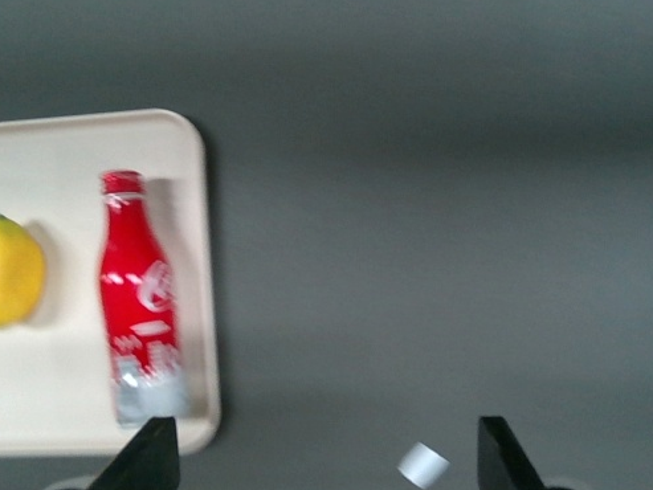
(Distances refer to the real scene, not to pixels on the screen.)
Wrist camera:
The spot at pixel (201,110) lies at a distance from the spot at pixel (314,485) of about 12.2 inches.
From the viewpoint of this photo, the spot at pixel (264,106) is 16.1 inches away.
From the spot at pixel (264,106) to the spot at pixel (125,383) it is 9.2 inches.
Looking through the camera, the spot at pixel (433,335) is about 15.3 inches away.
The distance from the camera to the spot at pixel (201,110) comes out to 16.4 inches.
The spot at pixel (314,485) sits 15.6 inches from the camera.
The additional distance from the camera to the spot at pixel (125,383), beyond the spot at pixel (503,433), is 10.0 inches.
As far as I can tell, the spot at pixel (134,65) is 16.7 inches from the camera.
